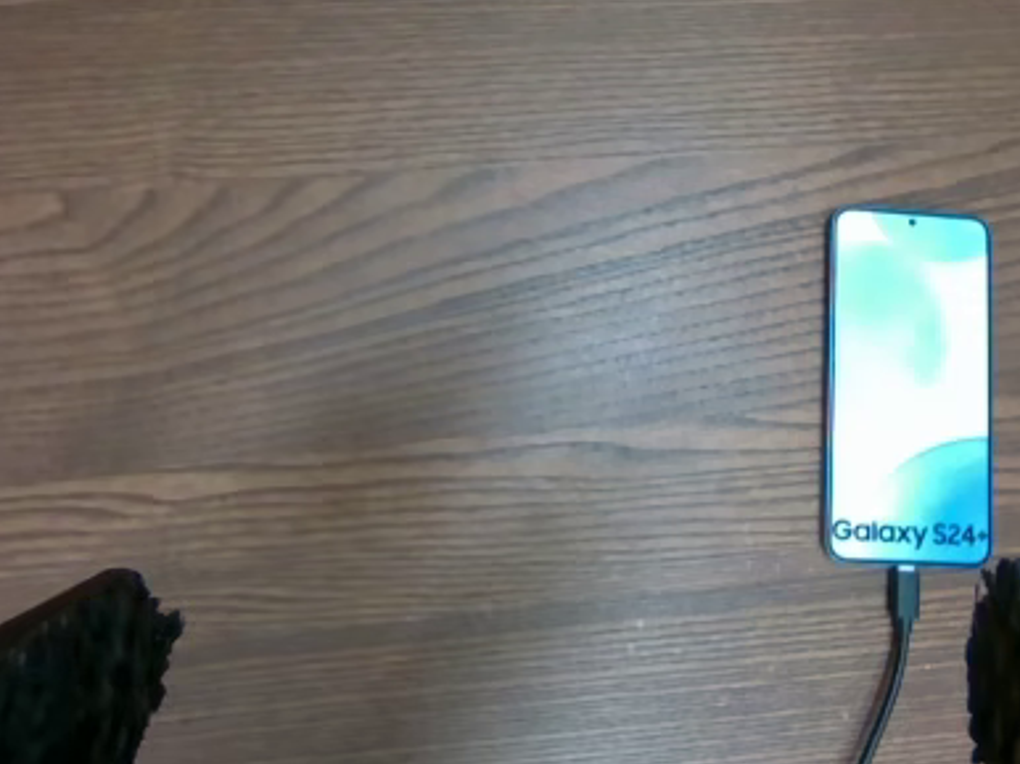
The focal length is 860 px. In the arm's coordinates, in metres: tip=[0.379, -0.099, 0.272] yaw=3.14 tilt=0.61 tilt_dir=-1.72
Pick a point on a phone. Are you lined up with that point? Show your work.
Phone: at (907, 458)
Where the gripper would land if lowered vertically: (507, 490)
Error right in the picture ≈ 0.176 m
Error up in the picture ≈ 0.014 m
Picture right, in the arm's axes = (cos(yaw), sin(yaw)) = (cos(3.14), sin(3.14)) = (-1.000, 0.002)
Picture up, in the arm's axes = (-sin(yaw), cos(yaw)) = (-0.002, -1.000)
Move = error right * picture right + error up * picture up = 0.176 * (-1.000, 0.002) + 0.014 * (-0.002, -1.000) = (-0.176, -0.014) m
Goal = tip + move = (0.379, -0.099) + (-0.176, -0.014) = (0.203, -0.113) m
Length of the move = sqrt((-0.176)^2 + (-0.014)^2) = 0.177 m
Lined up (within 0.02 m)? 0.177 >= 0.02, so no
